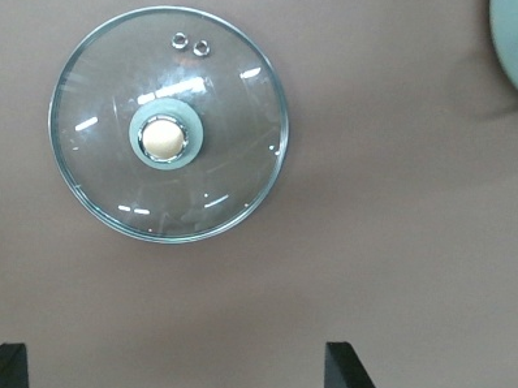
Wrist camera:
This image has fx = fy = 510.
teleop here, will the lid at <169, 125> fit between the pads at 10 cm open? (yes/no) No
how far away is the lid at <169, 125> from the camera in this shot 45.3 cm
